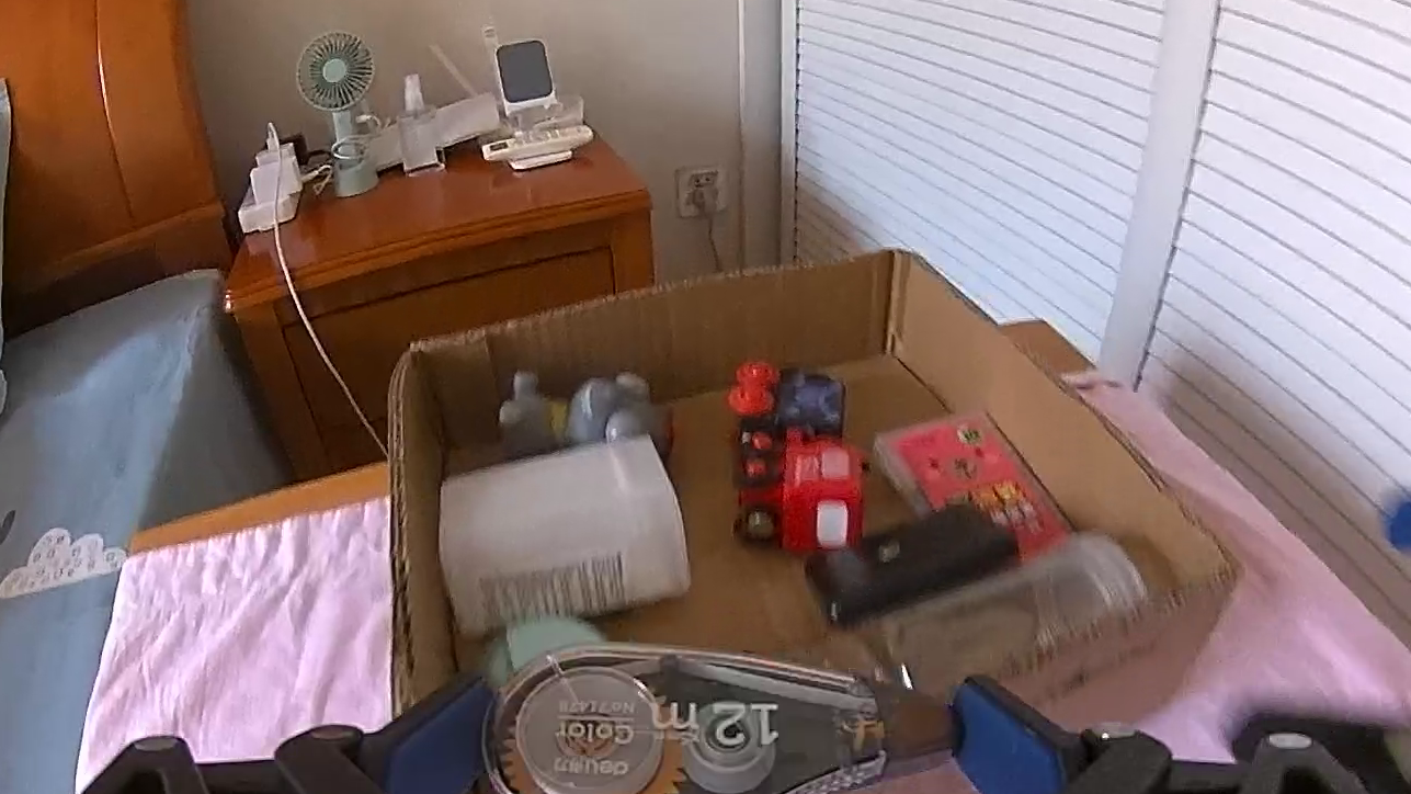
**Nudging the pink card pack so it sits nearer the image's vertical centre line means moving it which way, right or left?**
left

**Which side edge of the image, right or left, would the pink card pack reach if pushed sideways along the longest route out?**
left

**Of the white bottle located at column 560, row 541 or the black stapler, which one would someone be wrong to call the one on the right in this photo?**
the white bottle

